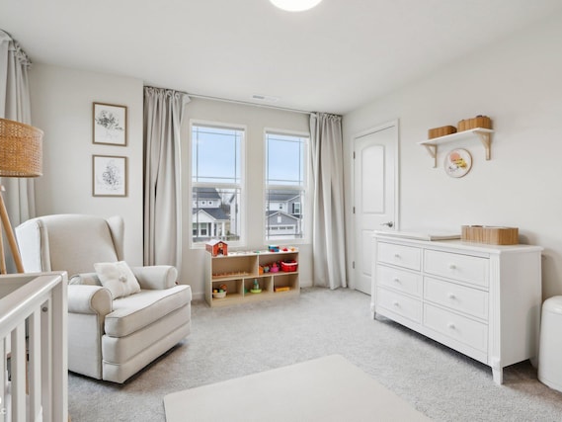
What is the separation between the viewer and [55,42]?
8.16 feet

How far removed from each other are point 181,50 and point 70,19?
2.60ft

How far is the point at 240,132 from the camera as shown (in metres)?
3.98

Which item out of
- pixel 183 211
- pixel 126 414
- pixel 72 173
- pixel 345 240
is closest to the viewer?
pixel 126 414

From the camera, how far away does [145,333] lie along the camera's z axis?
201cm

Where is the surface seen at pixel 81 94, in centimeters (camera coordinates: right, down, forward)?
(-196, -115, 297)

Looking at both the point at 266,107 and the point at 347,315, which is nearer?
the point at 347,315

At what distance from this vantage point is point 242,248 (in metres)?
3.95

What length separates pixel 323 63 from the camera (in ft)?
9.38

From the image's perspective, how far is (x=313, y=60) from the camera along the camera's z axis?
9.19 feet

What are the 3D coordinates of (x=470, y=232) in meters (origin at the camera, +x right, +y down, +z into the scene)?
(1.46, 0.17, 2.37)

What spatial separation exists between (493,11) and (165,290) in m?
3.11

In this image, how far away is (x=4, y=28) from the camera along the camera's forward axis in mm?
2295

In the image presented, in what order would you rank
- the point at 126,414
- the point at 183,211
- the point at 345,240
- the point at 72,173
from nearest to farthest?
the point at 126,414, the point at 72,173, the point at 183,211, the point at 345,240

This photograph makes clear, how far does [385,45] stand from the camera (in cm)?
254

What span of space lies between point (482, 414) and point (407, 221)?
6.55 ft

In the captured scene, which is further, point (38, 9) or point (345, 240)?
point (345, 240)

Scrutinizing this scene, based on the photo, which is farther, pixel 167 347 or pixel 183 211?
pixel 183 211

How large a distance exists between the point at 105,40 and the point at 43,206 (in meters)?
1.62

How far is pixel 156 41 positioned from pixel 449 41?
237 centimetres

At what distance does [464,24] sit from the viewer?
2245 mm

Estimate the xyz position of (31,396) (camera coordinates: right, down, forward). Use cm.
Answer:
(-68, 50, 82)

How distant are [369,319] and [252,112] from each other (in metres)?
2.85
